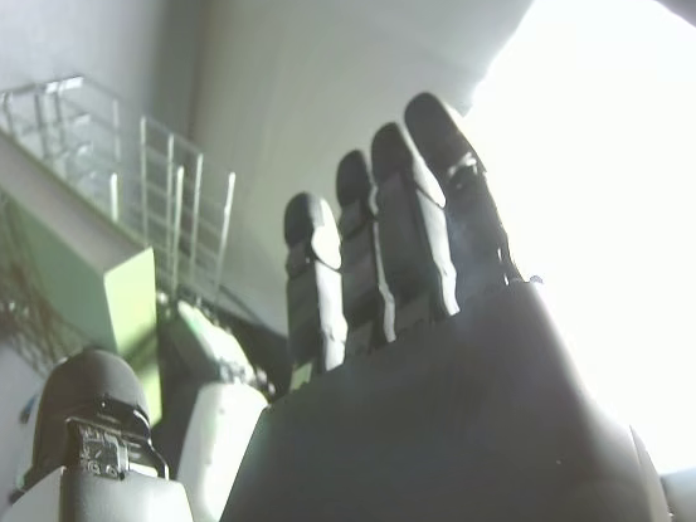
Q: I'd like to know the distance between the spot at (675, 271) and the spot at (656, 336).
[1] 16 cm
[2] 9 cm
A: [2] 9 cm
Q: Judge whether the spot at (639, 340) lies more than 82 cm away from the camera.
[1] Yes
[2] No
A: [2] No
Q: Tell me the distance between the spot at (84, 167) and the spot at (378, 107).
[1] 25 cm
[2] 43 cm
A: [1] 25 cm
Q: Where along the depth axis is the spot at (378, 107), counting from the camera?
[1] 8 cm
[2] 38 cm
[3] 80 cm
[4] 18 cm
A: [2] 38 cm
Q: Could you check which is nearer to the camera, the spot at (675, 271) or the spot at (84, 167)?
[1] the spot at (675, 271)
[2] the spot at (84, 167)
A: [2] the spot at (84, 167)
